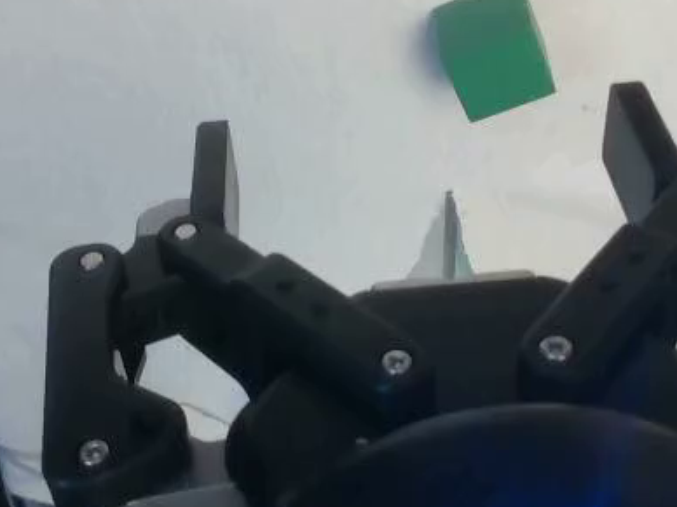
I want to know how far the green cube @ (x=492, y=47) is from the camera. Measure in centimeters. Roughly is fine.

approximately 57 cm

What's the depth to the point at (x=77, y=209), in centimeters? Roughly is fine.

approximately 71 cm

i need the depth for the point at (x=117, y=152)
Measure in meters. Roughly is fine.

approximately 0.68 m

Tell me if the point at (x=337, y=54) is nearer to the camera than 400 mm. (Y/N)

N

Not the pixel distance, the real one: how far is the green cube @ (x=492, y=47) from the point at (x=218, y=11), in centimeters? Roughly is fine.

approximately 16 cm

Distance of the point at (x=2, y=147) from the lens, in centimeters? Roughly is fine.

approximately 67 cm

